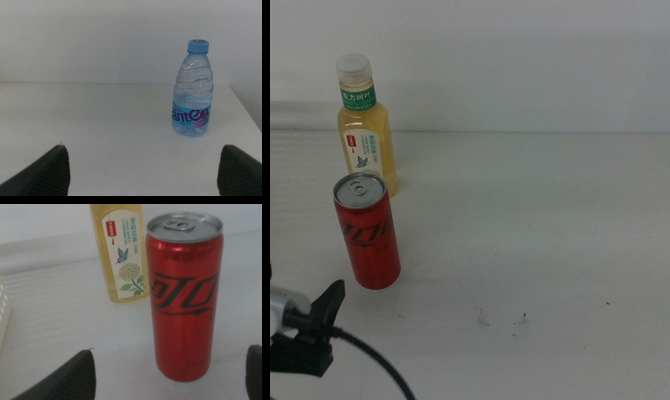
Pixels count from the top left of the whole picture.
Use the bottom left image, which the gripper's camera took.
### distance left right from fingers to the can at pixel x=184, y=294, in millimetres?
Right: 12 millimetres.

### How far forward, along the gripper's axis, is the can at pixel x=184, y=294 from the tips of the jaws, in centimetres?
Approx. 6.7 centimetres.

